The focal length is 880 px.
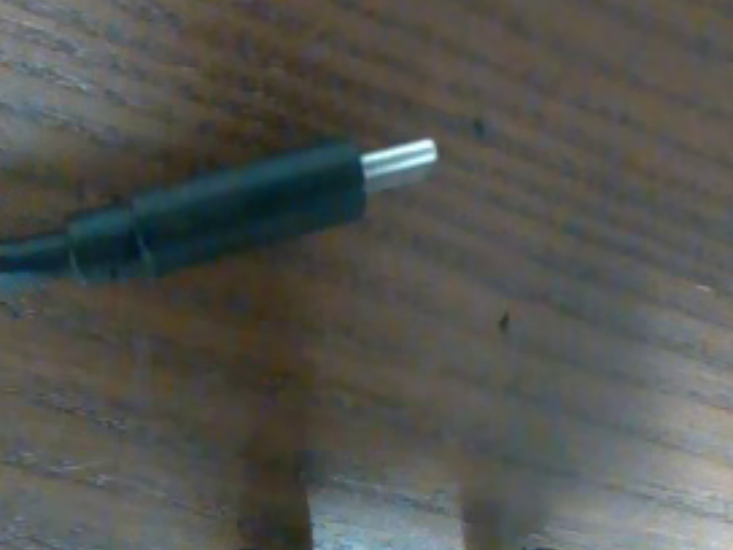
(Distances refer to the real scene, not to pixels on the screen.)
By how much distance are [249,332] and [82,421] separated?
1.9 cm

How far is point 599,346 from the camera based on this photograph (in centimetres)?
9.8

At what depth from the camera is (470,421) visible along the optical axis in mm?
97

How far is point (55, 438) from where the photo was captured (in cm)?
8.8

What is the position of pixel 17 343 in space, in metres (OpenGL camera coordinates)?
(-0.034, -0.007, -0.086)

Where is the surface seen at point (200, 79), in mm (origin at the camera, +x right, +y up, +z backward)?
(-15, 18, -83)

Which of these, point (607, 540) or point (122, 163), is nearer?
point (122, 163)

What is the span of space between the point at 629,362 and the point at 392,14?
4.7 centimetres

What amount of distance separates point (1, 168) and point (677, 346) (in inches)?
2.91

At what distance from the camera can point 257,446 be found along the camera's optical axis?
0.304 ft

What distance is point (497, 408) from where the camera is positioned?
9.7 cm

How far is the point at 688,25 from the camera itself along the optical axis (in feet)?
0.297

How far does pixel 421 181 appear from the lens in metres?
0.089

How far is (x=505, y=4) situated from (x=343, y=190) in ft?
0.080

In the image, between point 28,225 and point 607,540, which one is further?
point 607,540

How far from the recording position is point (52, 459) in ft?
0.292

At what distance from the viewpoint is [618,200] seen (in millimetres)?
94

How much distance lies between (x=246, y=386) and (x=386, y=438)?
1.6 centimetres

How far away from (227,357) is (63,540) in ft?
0.085

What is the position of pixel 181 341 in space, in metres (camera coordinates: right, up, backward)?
(-0.018, -0.007, -0.088)
